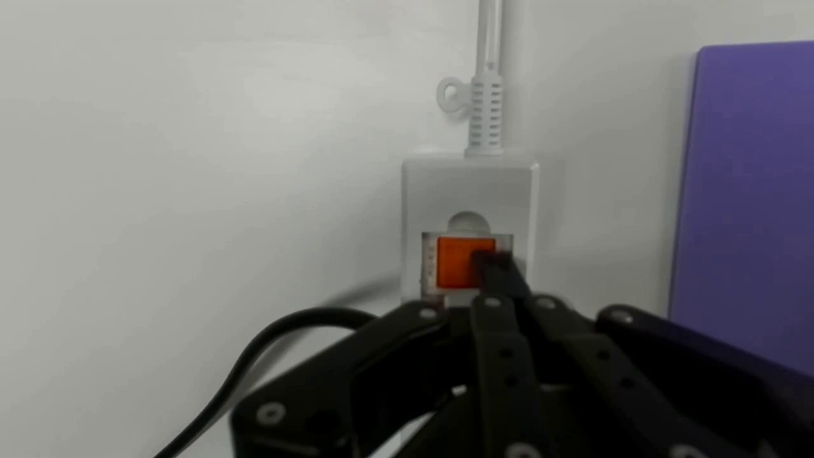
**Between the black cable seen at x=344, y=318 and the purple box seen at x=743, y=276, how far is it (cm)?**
17.2 centimetres

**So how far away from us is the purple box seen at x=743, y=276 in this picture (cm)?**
19.5 centimetres

